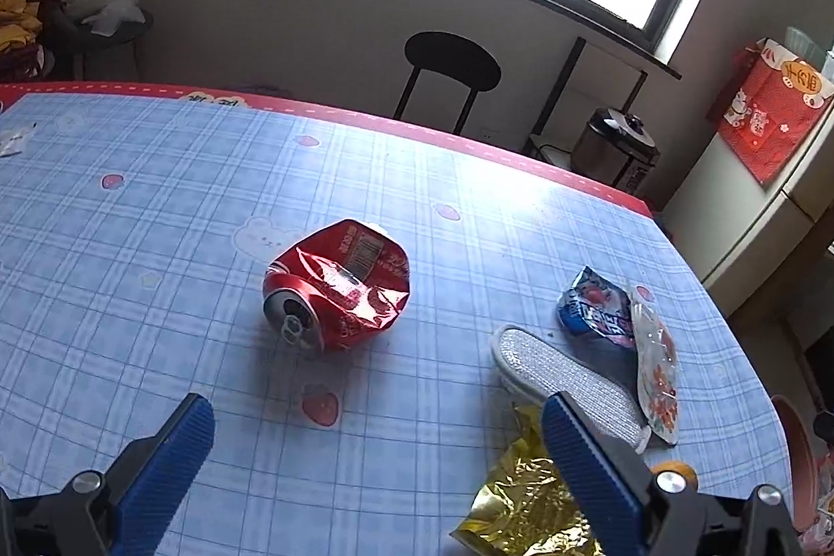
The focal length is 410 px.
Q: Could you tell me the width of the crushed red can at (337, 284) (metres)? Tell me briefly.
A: Somewhere near 0.106 m.
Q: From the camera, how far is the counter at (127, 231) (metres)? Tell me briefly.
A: Close to 0.309 m.
